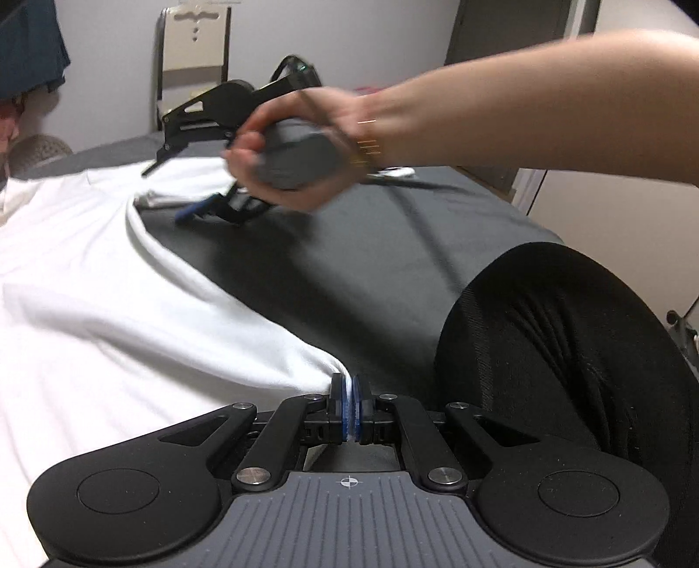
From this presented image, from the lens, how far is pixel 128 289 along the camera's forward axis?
0.234 meters

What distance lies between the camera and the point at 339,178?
0.201 metres

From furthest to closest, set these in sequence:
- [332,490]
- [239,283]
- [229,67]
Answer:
[229,67] > [239,283] > [332,490]

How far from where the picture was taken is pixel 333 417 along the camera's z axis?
10.3 cm

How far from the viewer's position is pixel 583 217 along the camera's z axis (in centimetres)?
144.7

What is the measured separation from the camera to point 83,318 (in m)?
0.190

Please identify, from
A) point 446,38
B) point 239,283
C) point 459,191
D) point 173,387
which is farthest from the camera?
point 446,38

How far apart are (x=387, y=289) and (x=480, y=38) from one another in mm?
2728

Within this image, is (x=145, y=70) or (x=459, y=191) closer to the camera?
(x=459, y=191)

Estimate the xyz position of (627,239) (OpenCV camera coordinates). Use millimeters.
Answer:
(1552, -356, 1303)

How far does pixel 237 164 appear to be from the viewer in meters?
0.208

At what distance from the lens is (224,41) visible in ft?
3.906

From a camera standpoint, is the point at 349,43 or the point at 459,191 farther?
the point at 349,43

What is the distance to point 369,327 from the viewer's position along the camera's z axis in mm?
249

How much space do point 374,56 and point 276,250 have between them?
6.994ft

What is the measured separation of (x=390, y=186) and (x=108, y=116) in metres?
1.612

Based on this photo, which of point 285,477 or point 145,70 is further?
point 145,70

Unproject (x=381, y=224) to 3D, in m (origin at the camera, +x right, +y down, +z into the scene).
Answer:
(0.040, -0.088, 0.360)

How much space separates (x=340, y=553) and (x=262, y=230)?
30.4 cm

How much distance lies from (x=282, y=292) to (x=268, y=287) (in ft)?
0.041

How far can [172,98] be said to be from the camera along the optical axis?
122.4cm

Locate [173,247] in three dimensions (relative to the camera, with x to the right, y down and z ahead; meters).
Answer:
(-0.159, -0.053, 0.277)

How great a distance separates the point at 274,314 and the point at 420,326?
4.50 inches
